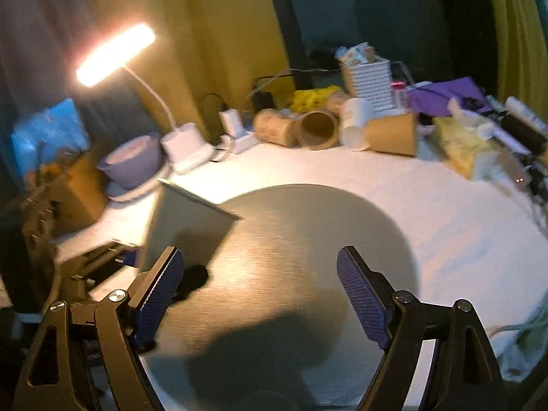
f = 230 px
If someone named the wrong side of the desk lamp for the brown paper cup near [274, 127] from the camera's view, which side would a correction say: right or left?
(A) right (B) left
Answer: (A)
If the wrist camera rolled 180 degrees about its lens axis, on which side of the desk lamp would the brown paper cup appear, left or right?
(A) right (B) left
Answer: (B)
If the robot turns its camera a little to the right, does the purple bowl near [135, 161] move toward the middle of the view?
(A) no (B) yes
Answer: (A)
A hand reaching in from which edge of the photo is less likely to knock the purple bowl near [135, 161], right or left?
(A) right (B) left
Answer: (A)
For the longest reach from an image edge to the white basket near [369, 81], should the arm enter from the left or right edge?
(A) right (B) left
Answer: (B)
If this photo were rotated 90 degrees clockwise, would the white basket near [369, 81] end up nearer the bottom or top?
(A) bottom (B) top
Answer: (A)
